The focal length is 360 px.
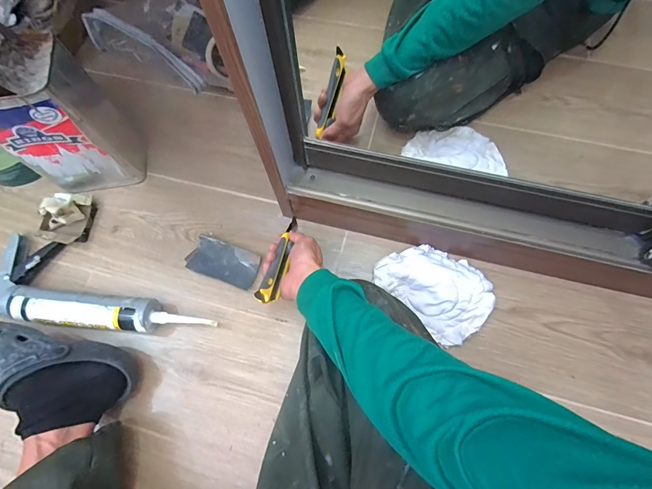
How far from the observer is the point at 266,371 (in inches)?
21.88

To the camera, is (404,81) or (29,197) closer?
(404,81)

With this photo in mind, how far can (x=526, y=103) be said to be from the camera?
2.308 feet

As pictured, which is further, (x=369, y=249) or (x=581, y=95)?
(x=581, y=95)

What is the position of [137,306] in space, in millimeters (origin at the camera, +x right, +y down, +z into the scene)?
(-286, 95, 547)

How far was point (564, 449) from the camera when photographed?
22.2 cm

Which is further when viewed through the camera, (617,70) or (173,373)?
(617,70)

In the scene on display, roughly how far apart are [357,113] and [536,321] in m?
0.440

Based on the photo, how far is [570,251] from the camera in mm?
497

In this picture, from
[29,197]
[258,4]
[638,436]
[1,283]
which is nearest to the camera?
[258,4]

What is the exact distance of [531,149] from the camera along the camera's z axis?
655 mm

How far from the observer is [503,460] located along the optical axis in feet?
0.760

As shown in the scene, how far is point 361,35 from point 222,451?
831 mm

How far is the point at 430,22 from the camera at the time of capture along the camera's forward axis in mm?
524

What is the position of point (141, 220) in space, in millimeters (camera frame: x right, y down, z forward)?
(-333, -44, 649)

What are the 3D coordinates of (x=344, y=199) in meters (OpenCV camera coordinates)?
(0.028, -0.067, 0.535)

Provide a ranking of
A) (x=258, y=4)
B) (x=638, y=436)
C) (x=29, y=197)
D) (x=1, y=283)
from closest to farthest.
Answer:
(x=258, y=4)
(x=638, y=436)
(x=1, y=283)
(x=29, y=197)

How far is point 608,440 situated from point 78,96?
695 mm

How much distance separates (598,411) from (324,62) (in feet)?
2.492

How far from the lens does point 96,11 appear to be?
25.52 inches

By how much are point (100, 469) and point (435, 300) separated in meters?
0.500

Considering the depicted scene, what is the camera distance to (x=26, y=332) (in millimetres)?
514

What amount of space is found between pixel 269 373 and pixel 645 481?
452mm
